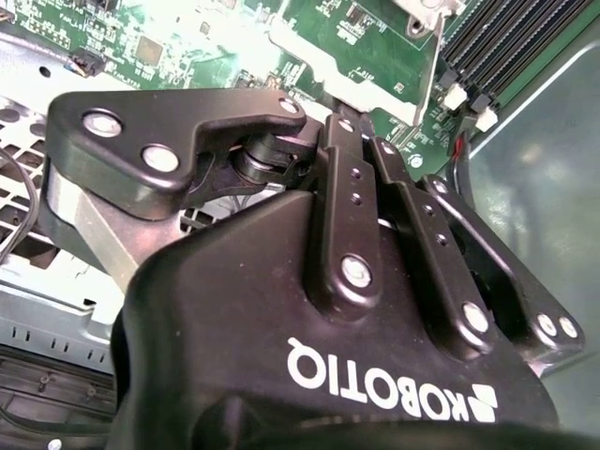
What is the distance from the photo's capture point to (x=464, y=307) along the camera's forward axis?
0.069 meters

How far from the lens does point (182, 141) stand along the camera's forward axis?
7.6 cm

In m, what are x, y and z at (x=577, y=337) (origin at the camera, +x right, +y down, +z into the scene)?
(0.063, 0.026, 0.084)

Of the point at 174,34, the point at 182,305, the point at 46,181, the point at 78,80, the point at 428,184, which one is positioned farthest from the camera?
the point at 78,80

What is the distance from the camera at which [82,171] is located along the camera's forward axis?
0.219 feet

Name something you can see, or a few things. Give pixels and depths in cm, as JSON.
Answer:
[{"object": "cpu cover", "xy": [364, 95], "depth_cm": 13.9}]

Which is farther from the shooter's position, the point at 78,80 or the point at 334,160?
the point at 78,80

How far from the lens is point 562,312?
0.088 metres

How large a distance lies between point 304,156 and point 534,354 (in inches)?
2.96

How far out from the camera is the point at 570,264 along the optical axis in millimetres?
130

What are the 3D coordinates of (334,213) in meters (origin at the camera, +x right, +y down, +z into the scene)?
(0.007, -0.002, 0.074)

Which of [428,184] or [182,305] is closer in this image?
[182,305]

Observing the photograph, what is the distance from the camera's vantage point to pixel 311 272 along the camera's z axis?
64mm

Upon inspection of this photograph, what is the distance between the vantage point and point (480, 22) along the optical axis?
0.526ft

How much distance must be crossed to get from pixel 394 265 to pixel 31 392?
219mm

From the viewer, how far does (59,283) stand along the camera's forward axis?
16.9 centimetres

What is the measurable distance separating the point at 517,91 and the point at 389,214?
0.133 meters

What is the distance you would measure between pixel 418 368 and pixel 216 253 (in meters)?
0.039
